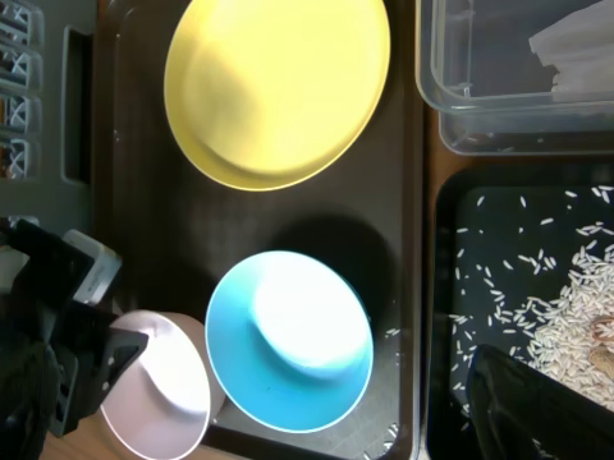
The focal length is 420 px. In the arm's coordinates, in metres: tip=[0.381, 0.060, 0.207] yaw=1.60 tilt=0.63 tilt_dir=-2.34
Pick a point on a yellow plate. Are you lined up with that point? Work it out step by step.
Yellow plate: pixel (276, 70)
Spot straight below the gripper: (399, 282)
Gap right in the picture ≈ -0.092 m
Gap up in the picture ≈ 0.160 m
Picture right, in the arm's axes = (cos(yaw), sin(yaw)) = (cos(1.60), sin(1.60)) = (-0.029, 1.000)
Picture up, in the arm's axes = (-sin(yaw), cos(yaw)) = (-1.000, -0.029)
Move = gap right × picture right + gap up × picture up = -0.092 × (-0.029, 1.000) + 0.160 × (-1.000, -0.029) = (-0.157, -0.097) m
New position = tip + move = (0.381, 0.060) + (-0.157, -0.097) = (0.224, -0.037) m
Distance to move = √((-0.157)² + (-0.097)²) = 0.185 m
Lined up (within 0.02 m)? 0.185 ≥ 0.02, so no
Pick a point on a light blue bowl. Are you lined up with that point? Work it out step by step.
Light blue bowl: pixel (291, 355)
Spot straight below the gripper: (399, 282)
Gap right in the picture ≈ -0.080 m
Gap up in the picture ≈ -0.062 m
Picture right, in the arm's axes = (cos(yaw), sin(yaw)) = (cos(1.60), sin(1.60)) = (-0.029, 1.000)
Picture up, in the arm's axes = (-sin(yaw), cos(yaw)) = (-1.000, -0.029)
Move = gap right × picture right + gap up × picture up = -0.080 × (-0.029, 1.000) + (-0.062) × (-1.000, -0.029) = (0.064, -0.078) m
New position = tip + move = (0.381, 0.060) + (0.064, -0.078) = (0.445, -0.018) m
Distance to move = √(0.064² + (-0.078)²) = 0.101 m
Lined up (within 0.02 m)? 0.101 ≥ 0.02, so no
